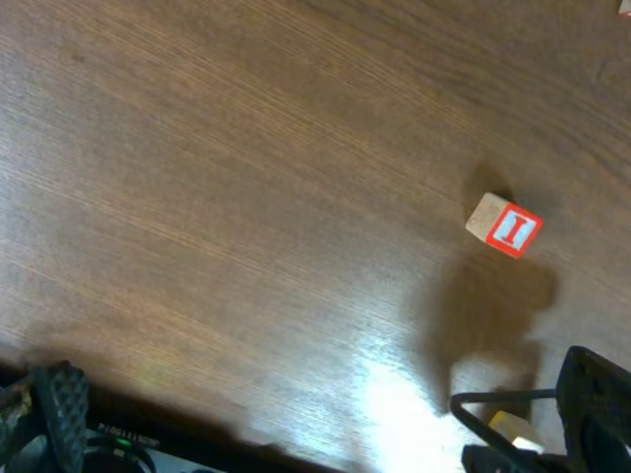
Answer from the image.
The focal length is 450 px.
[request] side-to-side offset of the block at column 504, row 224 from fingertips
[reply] My estimate is 12.8 cm to the right.
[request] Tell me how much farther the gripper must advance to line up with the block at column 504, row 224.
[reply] That'd be 19.3 cm.
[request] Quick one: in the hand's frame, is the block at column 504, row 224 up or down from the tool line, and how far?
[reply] Shift 5.7 cm down.
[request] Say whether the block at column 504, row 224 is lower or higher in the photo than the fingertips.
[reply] In the photo, the block at column 504, row 224 appears higher than the fingertips.
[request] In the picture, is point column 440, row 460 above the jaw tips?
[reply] No.
